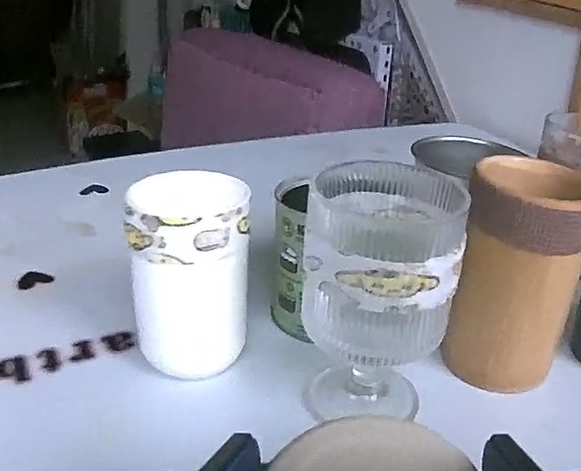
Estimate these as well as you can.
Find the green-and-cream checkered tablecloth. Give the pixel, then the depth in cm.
No green-and-cream checkered tablecloth in view

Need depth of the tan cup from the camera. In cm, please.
29.7

